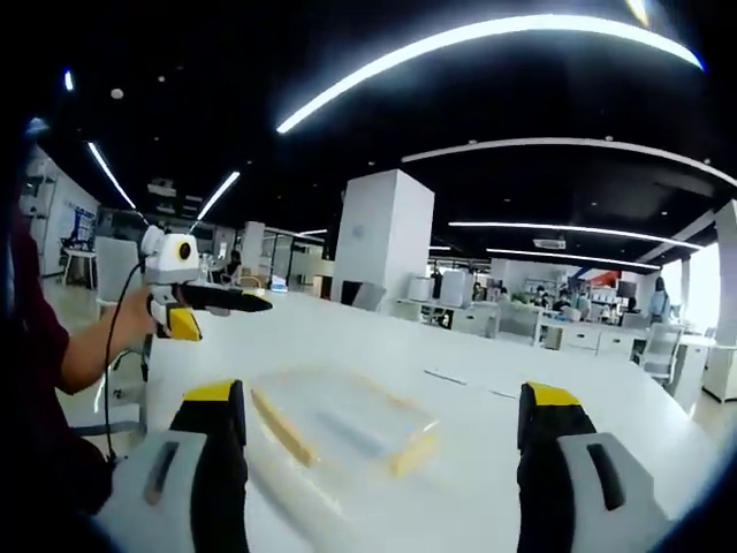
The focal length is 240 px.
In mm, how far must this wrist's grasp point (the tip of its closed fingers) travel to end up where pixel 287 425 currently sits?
113

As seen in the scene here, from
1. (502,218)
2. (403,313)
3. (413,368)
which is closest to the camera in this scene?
(413,368)

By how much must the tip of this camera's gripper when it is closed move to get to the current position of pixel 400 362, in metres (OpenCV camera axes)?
(0.036, 0.156, 0.482)

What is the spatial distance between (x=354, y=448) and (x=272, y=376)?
145 mm

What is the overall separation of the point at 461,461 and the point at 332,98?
2.565m

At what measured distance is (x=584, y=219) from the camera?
3.367 m

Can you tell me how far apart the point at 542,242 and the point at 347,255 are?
4627 mm

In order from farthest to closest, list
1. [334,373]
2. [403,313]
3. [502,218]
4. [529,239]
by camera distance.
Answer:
[529,239] → [502,218] → [403,313] → [334,373]

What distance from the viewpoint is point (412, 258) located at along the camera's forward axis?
3.573 meters

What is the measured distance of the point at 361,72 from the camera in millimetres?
1432

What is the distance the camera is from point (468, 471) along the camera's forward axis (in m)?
0.204

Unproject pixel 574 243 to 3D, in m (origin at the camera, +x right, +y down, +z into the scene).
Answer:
(4.845, -0.941, 4.690)

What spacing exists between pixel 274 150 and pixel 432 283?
301.7cm

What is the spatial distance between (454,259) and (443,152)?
3064 mm

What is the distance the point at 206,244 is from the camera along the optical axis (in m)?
5.294

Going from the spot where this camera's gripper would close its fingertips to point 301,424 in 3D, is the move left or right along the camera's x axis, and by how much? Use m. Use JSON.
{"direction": "left", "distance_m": 0.078}

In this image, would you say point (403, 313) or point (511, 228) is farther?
point (511, 228)

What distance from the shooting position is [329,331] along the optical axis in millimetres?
862

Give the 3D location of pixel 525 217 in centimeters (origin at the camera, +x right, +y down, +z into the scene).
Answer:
(282.9, -125.6, 408.5)

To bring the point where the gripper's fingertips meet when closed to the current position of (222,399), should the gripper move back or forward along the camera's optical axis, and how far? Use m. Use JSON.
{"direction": "back", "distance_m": 0.056}

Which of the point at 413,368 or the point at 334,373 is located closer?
the point at 334,373

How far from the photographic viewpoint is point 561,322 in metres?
2.179

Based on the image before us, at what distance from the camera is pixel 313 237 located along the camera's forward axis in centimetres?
552.1

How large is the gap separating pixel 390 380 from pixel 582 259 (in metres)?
6.710

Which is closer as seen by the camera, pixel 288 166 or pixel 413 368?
pixel 413 368

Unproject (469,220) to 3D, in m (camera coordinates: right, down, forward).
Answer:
(1.865, -1.288, 4.865)

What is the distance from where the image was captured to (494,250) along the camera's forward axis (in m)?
5.497
